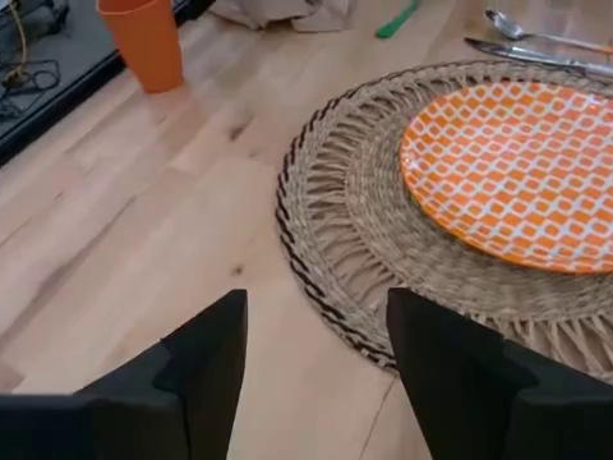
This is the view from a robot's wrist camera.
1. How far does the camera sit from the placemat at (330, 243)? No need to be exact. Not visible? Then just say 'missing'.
13 inches.
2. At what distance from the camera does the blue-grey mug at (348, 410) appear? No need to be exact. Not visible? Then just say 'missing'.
missing
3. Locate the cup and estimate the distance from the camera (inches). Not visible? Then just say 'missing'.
(144, 41), 18 inches
